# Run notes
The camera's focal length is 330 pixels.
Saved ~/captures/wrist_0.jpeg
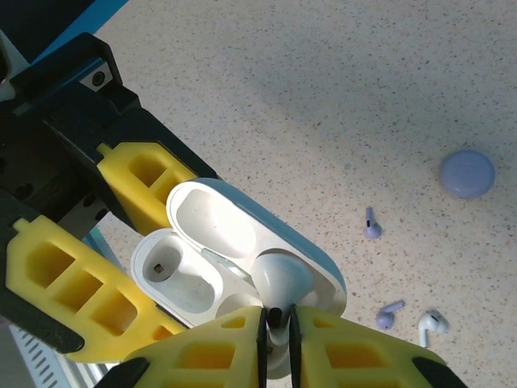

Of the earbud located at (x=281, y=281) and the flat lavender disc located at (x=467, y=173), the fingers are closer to the earbud.
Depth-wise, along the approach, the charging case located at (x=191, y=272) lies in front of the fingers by 1.8 cm.
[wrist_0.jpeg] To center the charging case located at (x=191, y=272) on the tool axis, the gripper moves 2.8 cm to the left and 0.3 cm up.
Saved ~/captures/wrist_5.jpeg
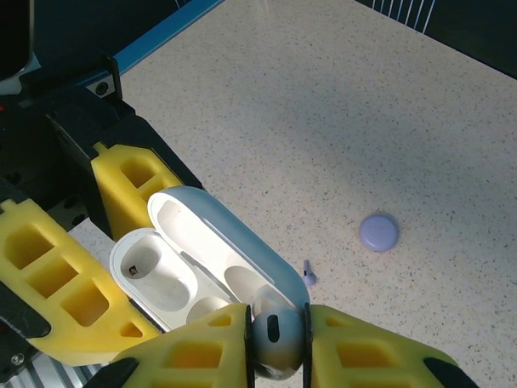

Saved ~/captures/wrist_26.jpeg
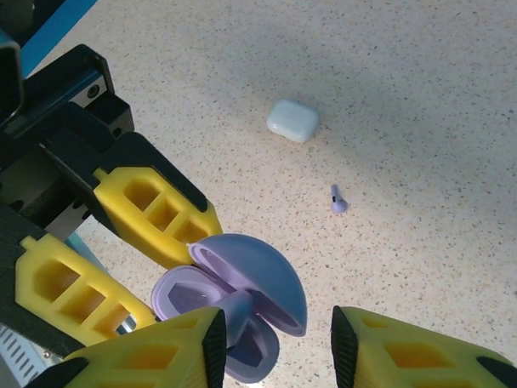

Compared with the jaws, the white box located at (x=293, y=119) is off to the right.
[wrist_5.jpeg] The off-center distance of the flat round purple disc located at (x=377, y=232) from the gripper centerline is 13.1 cm to the right.
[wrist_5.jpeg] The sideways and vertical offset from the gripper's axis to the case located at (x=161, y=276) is 3.7 cm to the left and 0.3 cm up.
